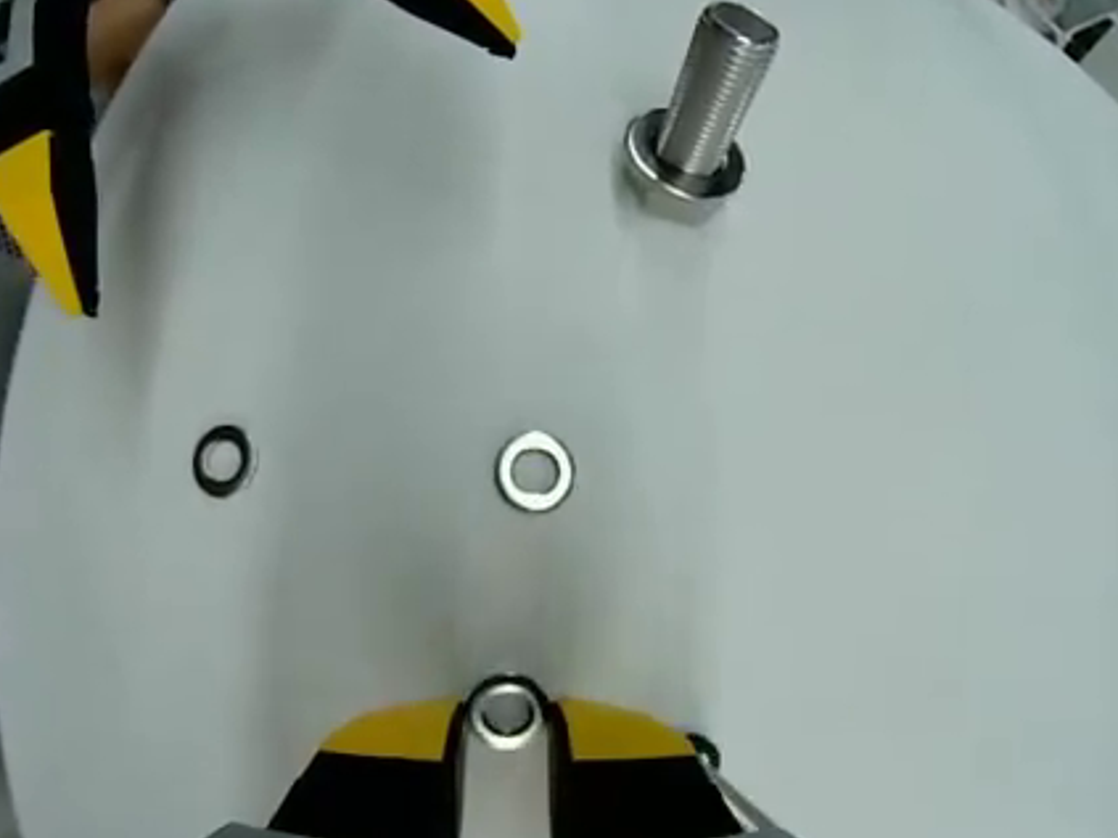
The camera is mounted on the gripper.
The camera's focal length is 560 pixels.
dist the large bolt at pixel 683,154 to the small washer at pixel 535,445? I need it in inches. 3.5 inches
